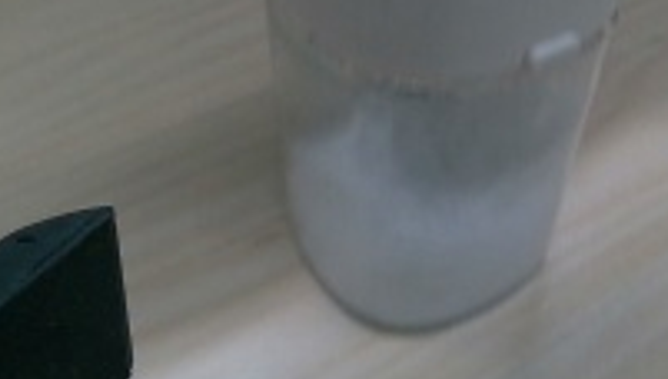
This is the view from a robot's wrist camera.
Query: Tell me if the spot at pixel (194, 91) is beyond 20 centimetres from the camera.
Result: yes
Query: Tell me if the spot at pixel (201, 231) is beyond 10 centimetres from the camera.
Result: yes
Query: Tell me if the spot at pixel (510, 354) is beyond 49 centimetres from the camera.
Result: no
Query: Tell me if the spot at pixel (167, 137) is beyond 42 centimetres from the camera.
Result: no
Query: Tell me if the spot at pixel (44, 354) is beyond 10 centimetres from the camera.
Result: no
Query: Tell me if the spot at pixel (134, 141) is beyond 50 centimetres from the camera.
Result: no
